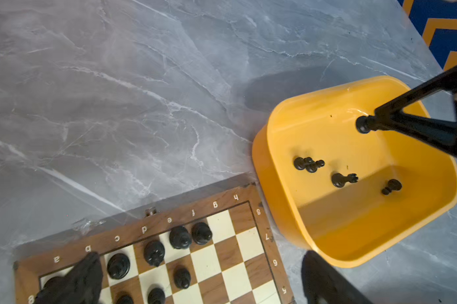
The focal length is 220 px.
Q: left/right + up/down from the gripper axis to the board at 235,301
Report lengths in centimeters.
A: In the gripper's frame, pointing the fingers straight at the board at 235,301 calls for a shift of 3.4 centimeters to the right and 14.4 centimeters down.
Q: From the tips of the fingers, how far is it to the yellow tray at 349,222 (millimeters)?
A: The fingertips are 273 millimeters from the yellow tray at 349,222.
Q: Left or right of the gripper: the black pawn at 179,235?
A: Left, as far as I can tell.
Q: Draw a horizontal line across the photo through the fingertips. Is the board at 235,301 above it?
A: No.
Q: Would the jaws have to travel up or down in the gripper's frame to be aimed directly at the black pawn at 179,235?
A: For pointing at the black pawn at 179,235, the required vertical shift in the end effector's frame is down.
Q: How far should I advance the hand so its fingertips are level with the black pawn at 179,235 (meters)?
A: Approx. 0.090 meters.
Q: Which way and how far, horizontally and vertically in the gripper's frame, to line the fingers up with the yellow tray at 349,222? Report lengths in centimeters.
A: To line the gripper up with the yellow tray at 349,222 in its own frame, it should move 19.2 centimeters to the right and 13.0 centimeters down.
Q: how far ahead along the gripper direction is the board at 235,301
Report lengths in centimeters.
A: The board at 235,301: 6.5 centimeters.
